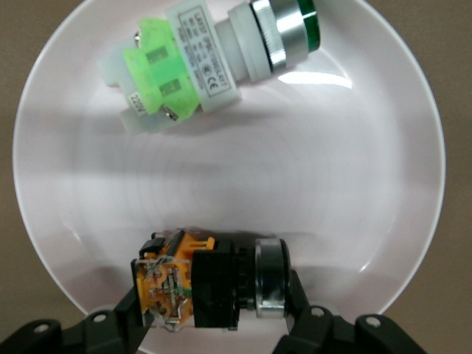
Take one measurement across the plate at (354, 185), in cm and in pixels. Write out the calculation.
Real size ≈ 17.9 cm
Edges: (12, 160), (445, 160)
Size in pixels = 445 − 12 = 433 px
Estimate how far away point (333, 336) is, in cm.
10.2
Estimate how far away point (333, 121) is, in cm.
12.7
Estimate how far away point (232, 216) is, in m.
0.14
